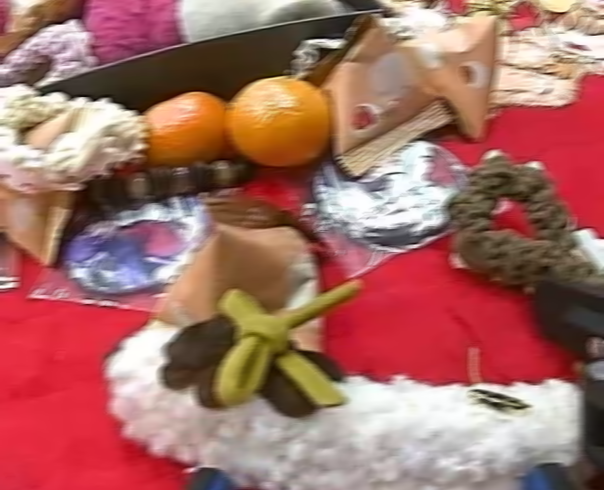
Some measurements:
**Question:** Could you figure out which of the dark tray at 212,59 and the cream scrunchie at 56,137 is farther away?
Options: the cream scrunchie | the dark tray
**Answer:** the dark tray

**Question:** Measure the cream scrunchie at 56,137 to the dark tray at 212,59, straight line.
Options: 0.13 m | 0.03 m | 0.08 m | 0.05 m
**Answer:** 0.08 m

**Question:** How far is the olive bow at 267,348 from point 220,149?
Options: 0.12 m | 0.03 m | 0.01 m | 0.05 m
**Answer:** 0.12 m

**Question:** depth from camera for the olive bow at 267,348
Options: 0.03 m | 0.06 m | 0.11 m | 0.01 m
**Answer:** 0.11 m

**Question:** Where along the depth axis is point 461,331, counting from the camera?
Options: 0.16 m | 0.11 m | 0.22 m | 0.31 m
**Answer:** 0.16 m

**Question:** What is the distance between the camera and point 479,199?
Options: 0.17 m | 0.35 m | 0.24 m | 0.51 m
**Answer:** 0.17 m

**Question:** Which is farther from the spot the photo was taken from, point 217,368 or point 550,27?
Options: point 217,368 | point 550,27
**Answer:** point 550,27

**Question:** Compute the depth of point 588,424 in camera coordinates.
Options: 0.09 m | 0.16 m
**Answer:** 0.09 m

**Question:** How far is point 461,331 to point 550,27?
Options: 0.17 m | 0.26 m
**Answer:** 0.26 m

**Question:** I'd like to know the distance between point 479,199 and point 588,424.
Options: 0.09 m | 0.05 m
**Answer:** 0.09 m

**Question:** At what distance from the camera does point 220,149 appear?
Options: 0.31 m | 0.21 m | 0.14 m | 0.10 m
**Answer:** 0.21 m

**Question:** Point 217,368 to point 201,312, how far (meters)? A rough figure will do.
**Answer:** 0.03 m

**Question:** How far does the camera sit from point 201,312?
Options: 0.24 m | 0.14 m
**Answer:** 0.14 m

